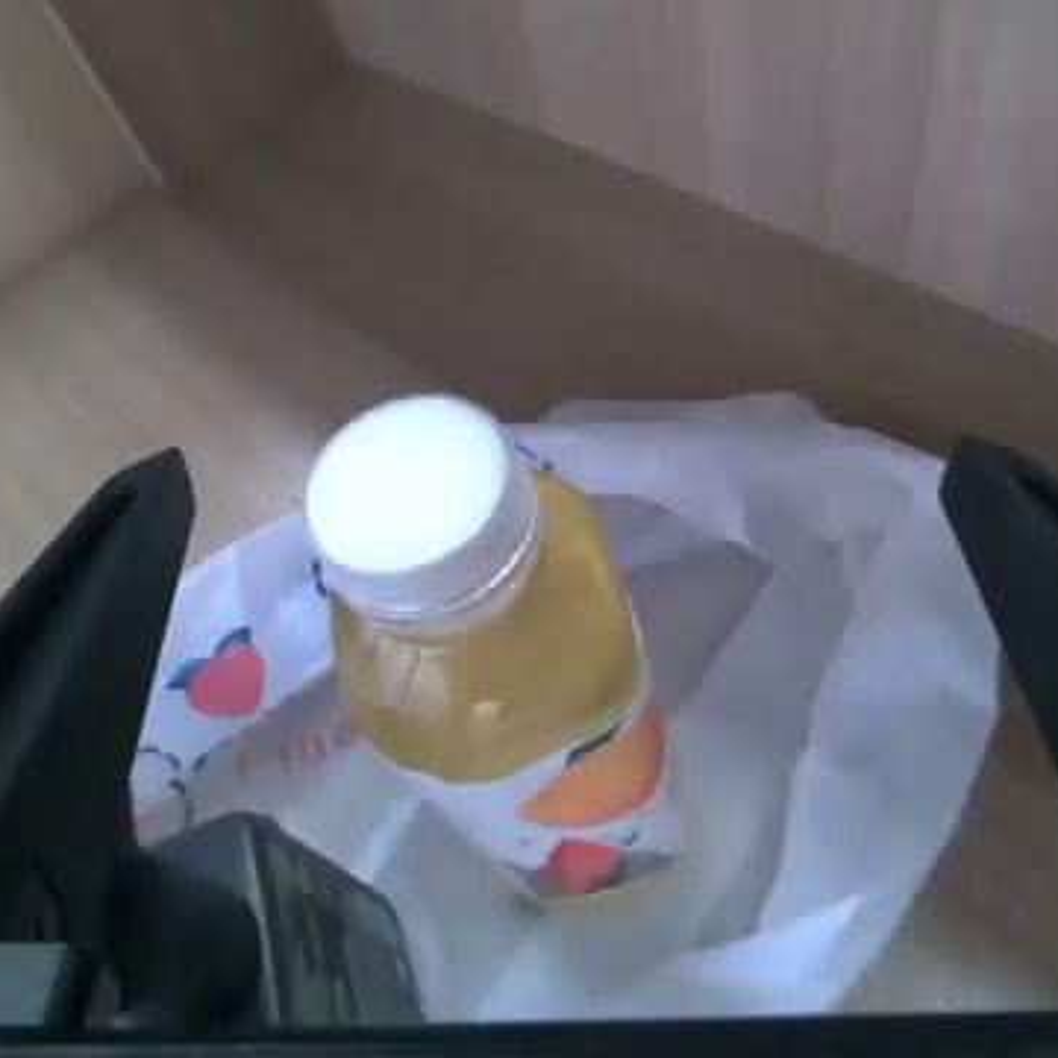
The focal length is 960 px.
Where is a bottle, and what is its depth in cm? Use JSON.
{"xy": [486, 636], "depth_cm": 16.7}
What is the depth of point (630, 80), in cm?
41.7
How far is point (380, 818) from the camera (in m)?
0.312
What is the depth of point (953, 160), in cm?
32.6
